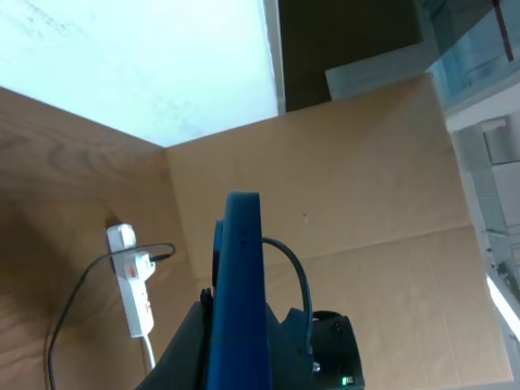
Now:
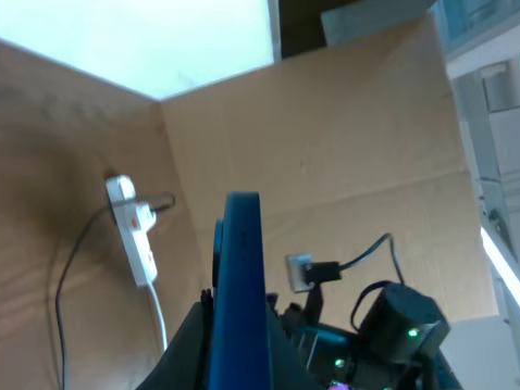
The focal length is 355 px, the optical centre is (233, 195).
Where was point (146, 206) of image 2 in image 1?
[146, 256]
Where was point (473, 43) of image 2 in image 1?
[472, 99]
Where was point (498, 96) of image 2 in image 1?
[500, 149]
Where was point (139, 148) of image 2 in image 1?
[143, 194]
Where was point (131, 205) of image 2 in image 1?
[130, 254]
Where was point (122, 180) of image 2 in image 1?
[123, 229]
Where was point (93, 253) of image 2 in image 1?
[89, 303]
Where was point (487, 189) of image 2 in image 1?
[494, 241]
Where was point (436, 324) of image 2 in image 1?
moved
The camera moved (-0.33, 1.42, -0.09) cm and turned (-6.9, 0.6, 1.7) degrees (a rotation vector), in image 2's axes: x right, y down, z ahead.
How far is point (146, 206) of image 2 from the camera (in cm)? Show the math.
Same point in image 1: (146, 256)
Lens distortion: small
Without the rotation = (146, 256) rotated by (6.9, -0.6, -1.7) degrees = (144, 215)
Shift in y = 215 - 206 = 9 px, too small to triangulate
Depth ≈ 64.1 cm
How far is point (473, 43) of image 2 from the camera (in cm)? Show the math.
Same point in image 1: (472, 99)
Lens distortion: small
Without the rotation = (472, 99) rotated by (6.9, -0.6, -1.7) degrees = (473, 45)
Shift in y = 45 - 43 = 2 px, too small to triangulate
Depth ≈ 223.2 cm
